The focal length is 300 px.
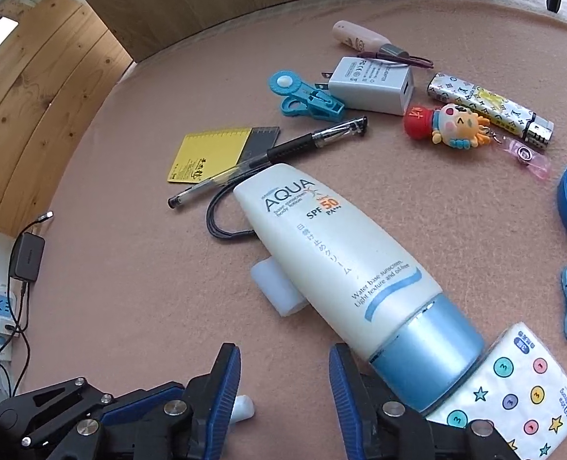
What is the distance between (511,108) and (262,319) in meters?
0.188

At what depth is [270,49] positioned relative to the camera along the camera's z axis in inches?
9.97

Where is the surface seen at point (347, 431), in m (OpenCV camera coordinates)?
(0.020, 0.060, 0.073)

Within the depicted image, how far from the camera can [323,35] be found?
0.231 metres

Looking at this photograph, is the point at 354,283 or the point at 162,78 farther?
the point at 162,78

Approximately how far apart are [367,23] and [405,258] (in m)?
0.230

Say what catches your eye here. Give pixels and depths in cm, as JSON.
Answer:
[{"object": "pen", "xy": [273, 156], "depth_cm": 18.2}, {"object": "teal clip", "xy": [307, 98], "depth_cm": 17.5}, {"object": "white AQUA sunscreen tube", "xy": [341, 272], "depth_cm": 11.1}, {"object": "patterned lighter", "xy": [491, 105], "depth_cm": 13.1}, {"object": "doll keychain", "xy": [447, 124], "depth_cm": 13.1}, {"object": "white charger", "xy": [372, 83], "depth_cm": 15.5}]

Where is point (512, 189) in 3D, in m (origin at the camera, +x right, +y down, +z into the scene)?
(0.117, -0.026, 0.120)

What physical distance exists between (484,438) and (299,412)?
0.091 metres

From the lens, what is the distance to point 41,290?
0.295 meters

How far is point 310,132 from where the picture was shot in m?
0.187

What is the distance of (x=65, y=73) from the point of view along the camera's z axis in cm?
36.7

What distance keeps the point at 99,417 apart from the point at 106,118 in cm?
42.1

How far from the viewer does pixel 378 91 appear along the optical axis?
0.508ft

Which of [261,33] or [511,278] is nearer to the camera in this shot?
[511,278]

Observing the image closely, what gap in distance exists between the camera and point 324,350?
0.431 feet

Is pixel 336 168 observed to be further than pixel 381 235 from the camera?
Yes

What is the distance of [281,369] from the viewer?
13.6 cm
